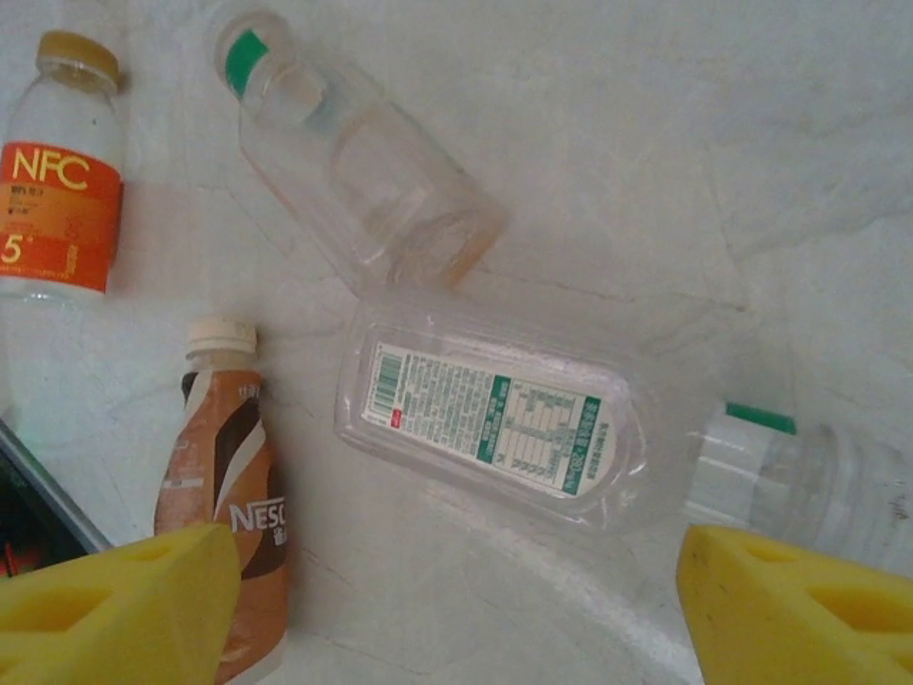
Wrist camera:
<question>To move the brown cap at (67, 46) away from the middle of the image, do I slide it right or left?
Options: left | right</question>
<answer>left</answer>
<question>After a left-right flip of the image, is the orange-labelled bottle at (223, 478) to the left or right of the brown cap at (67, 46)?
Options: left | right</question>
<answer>left</answer>
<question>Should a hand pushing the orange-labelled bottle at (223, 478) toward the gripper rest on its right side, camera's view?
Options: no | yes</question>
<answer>no</answer>
